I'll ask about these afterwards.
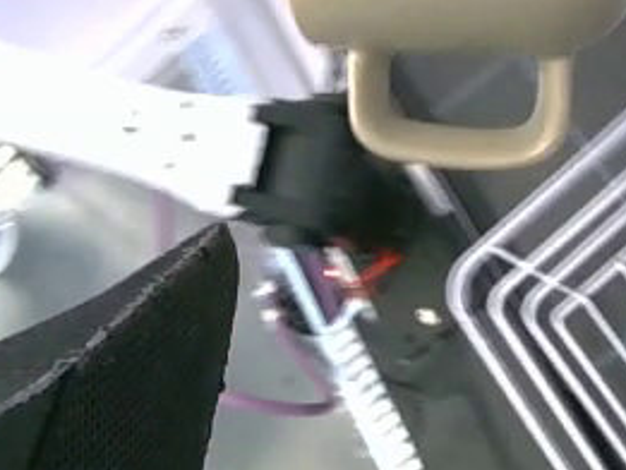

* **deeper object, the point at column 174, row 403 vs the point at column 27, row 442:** the point at column 174, row 403
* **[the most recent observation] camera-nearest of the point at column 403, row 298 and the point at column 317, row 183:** the point at column 317, row 183
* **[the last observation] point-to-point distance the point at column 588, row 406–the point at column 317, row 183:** 20.1cm
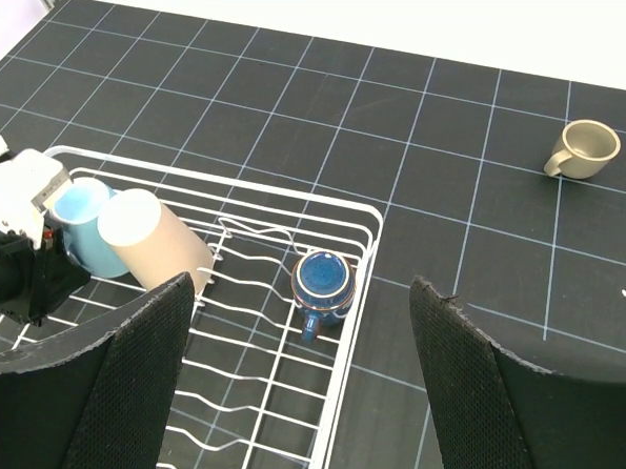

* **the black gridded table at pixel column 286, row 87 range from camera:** 66.3cm
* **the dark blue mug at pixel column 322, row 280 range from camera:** 39.1cm
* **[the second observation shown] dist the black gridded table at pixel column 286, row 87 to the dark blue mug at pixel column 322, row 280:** 39.4cm
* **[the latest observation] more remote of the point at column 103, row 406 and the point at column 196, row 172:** the point at column 196, row 172
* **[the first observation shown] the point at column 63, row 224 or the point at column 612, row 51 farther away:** the point at column 63, row 224
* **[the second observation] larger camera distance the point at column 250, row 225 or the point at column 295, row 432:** the point at column 250, row 225
